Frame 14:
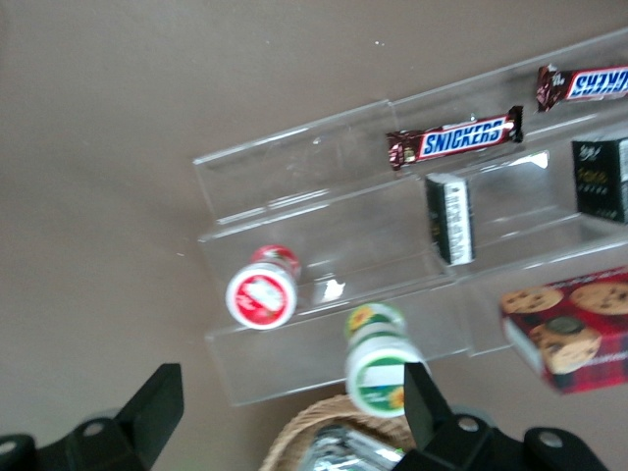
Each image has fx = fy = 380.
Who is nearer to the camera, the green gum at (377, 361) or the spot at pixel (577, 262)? the green gum at (377, 361)
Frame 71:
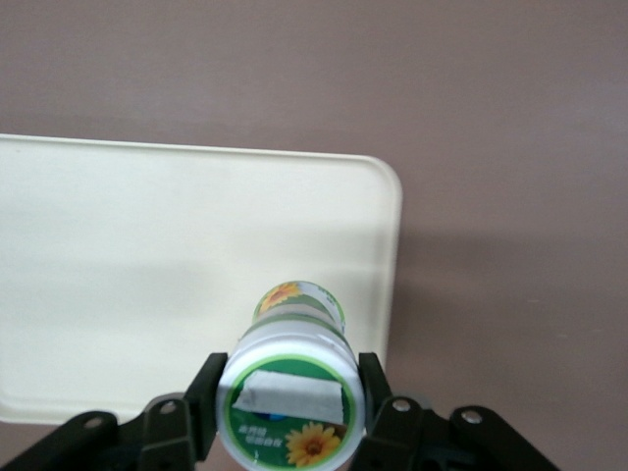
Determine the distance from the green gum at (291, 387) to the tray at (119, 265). about 0.278 m
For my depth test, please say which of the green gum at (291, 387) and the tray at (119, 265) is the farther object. the tray
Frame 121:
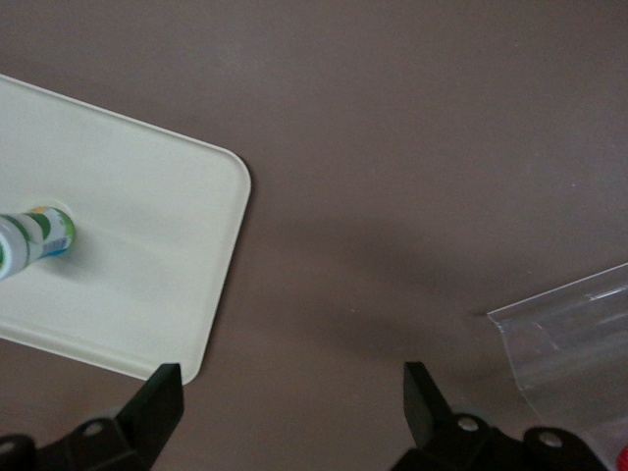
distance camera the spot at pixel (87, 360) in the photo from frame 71 about 0.361 m
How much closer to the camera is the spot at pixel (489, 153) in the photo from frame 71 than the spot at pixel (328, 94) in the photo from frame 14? 0.109 m
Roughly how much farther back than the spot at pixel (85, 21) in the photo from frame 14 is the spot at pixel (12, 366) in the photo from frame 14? about 0.105 m
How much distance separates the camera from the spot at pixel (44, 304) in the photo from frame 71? about 0.351 m
